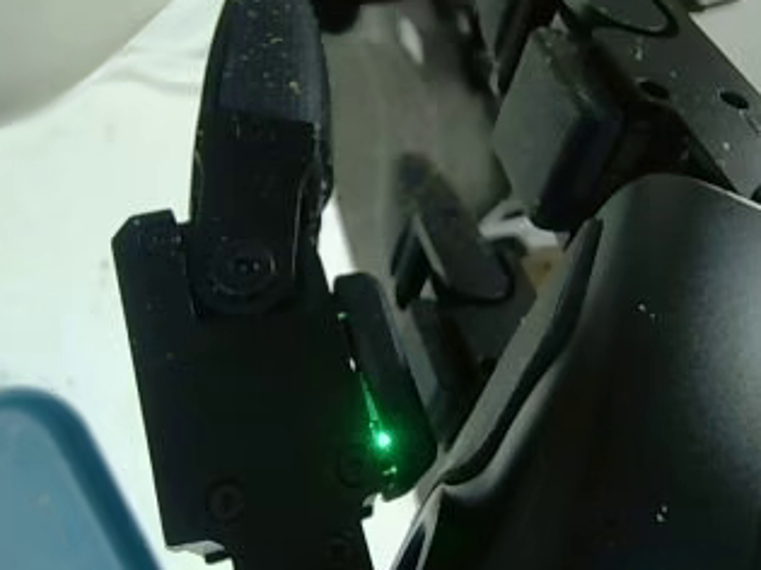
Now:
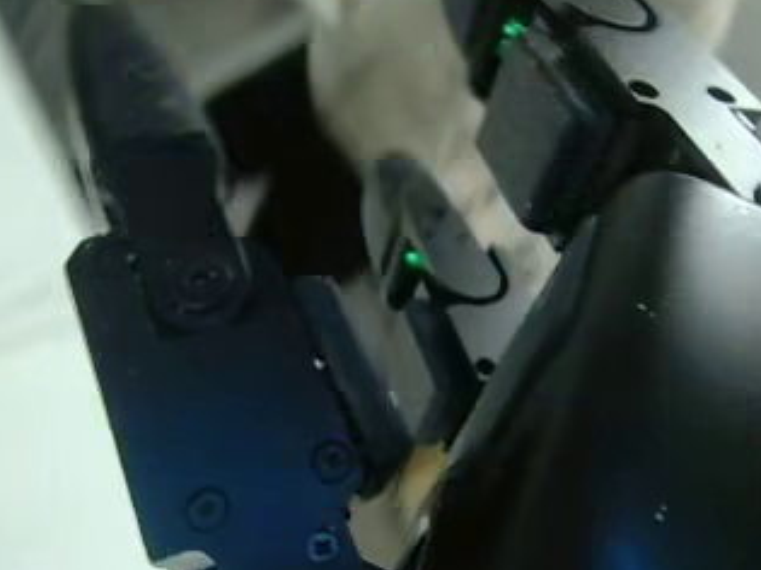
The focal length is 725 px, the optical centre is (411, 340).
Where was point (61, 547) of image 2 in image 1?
hidden
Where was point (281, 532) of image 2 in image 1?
on the gripper
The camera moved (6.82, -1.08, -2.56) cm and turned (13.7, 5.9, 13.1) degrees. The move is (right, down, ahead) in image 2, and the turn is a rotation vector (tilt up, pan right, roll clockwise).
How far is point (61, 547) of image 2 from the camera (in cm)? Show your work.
In image 1: hidden, so can't triangulate
Depth by eye: about 41.9 cm
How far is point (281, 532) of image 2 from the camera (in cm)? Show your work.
In image 1: it moves with the camera, so can't triangulate
Depth by eye: about 7.0 cm
